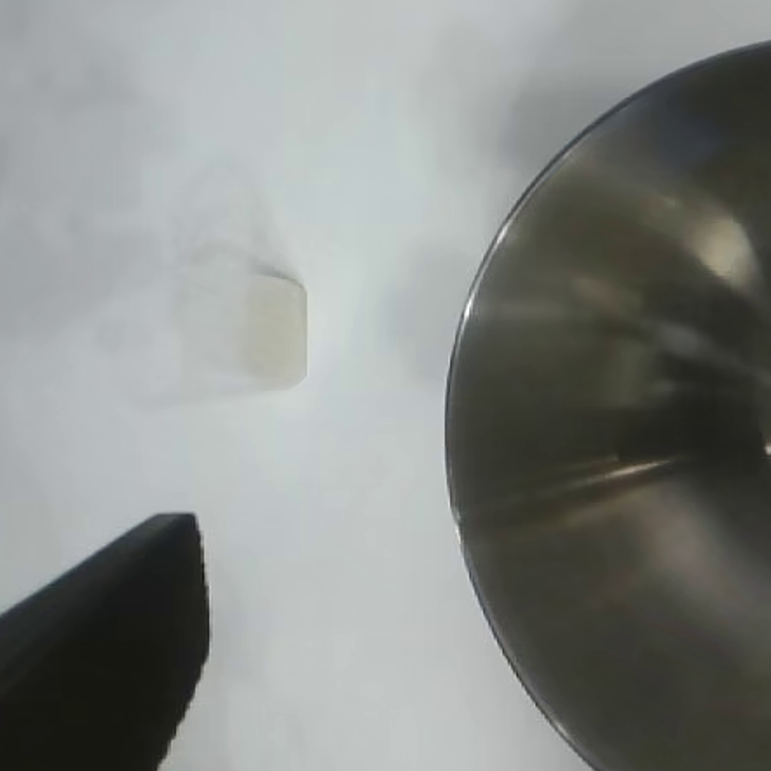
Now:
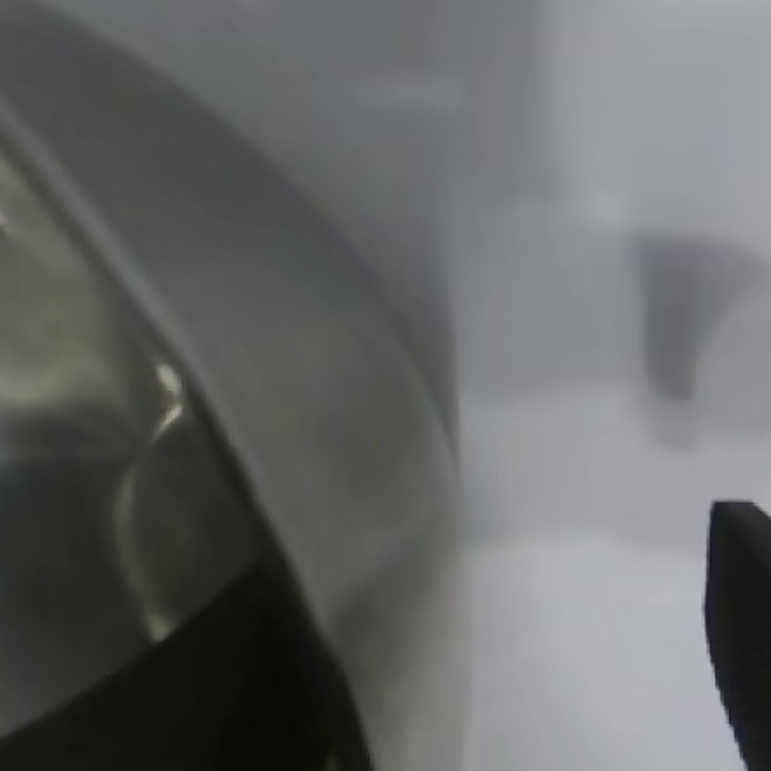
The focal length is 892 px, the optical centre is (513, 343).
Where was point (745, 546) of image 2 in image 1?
on the gripper
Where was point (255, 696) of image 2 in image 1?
on the gripper
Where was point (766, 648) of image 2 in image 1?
on the gripper
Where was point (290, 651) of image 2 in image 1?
on the gripper
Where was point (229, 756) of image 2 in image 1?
on the gripper
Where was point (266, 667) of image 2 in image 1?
on the gripper
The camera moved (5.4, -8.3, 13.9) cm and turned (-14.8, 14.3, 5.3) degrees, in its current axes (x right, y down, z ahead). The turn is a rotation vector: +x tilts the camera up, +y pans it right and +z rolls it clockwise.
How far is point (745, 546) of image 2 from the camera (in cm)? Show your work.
In image 1: it moves with the camera, so can't triangulate
Depth ≈ 10.4 cm
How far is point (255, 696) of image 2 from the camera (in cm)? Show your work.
In image 1: it moves with the camera, so can't triangulate
Depth ≈ 8.2 cm
